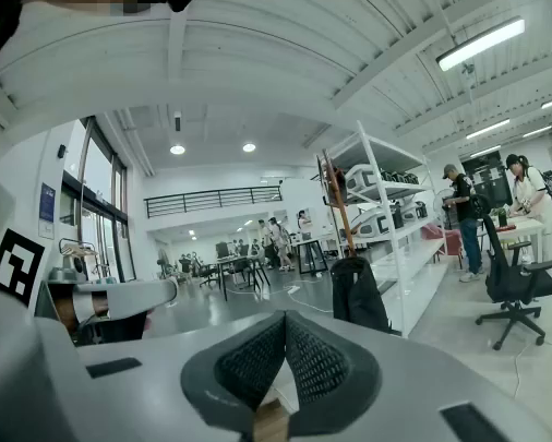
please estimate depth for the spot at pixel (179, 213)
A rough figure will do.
6.0 metres
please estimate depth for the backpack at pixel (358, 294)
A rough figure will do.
0.8 metres
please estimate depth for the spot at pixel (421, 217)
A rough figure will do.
1.8 metres
